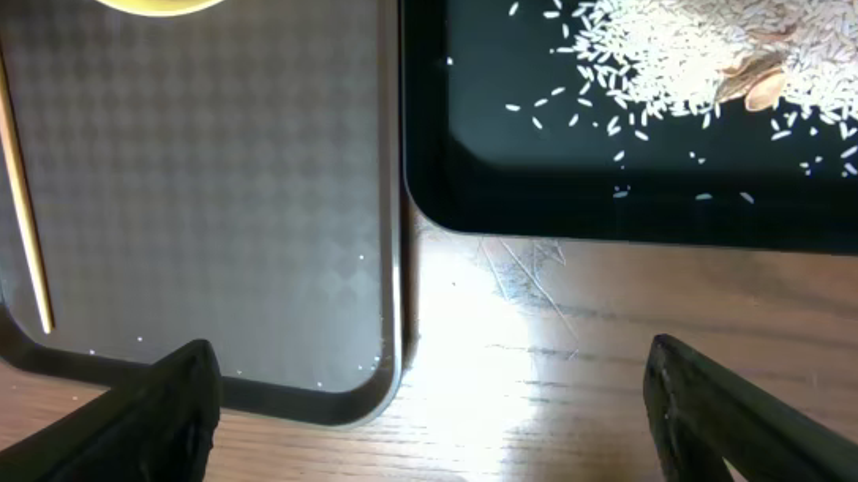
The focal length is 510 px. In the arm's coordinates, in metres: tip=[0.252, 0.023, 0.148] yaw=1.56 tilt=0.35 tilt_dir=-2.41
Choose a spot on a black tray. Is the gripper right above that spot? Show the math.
Black tray: pixel (501, 176)
Where the gripper would land: (494, 230)
Gap right in the picture ≈ -0.001 m
Gap up in the picture ≈ 0.018 m
Picture right, in the arm's axes = (cos(yaw), sin(yaw)) = (cos(1.56), sin(1.56)) = (0.011, 1.000)
Picture up, in the arm's axes = (-sin(yaw), cos(yaw)) = (-1.000, 0.011)
Move = gap right × picture right + gap up × picture up = -0.001 × (0.011, 1.000) + 0.018 × (-1.000, 0.011) = (-0.018, -0.001) m
Target = tip + move = (0.252, 0.023) + (-0.018, -0.001) = (0.234, 0.022) m
Length of the move = √((-0.018)² + (-0.001)²) = 0.018 m
Lined up (within 0.02 m)? 0.018 < 0.02, so yes
